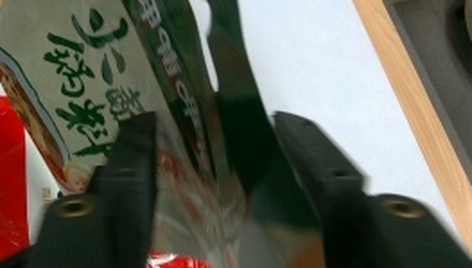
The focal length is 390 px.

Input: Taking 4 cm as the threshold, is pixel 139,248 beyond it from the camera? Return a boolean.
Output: true
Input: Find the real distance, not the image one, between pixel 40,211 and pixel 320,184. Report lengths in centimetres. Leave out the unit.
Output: 20.1
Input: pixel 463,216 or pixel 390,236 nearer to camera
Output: pixel 390,236
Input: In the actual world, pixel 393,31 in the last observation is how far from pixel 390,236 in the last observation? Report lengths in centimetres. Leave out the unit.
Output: 50.5
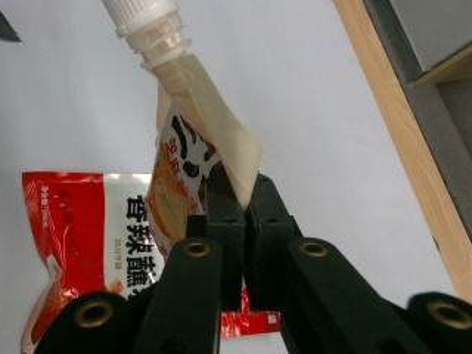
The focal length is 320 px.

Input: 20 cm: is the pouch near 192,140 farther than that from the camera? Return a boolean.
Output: false
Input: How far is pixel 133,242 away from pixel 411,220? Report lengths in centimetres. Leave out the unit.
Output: 34.1
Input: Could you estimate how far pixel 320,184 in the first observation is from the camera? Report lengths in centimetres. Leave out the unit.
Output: 7.7
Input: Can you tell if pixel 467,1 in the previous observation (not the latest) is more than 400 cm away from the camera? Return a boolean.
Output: false
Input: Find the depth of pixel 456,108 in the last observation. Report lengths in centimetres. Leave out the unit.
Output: 152.4
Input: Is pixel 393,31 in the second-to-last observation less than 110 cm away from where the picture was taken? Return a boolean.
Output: true
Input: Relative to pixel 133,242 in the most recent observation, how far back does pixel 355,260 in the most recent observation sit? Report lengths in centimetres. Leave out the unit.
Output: 8.9
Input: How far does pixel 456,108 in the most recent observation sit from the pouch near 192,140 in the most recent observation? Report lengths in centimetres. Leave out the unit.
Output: 175.6
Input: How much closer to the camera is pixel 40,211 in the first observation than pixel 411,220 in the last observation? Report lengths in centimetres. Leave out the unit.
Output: 19.7
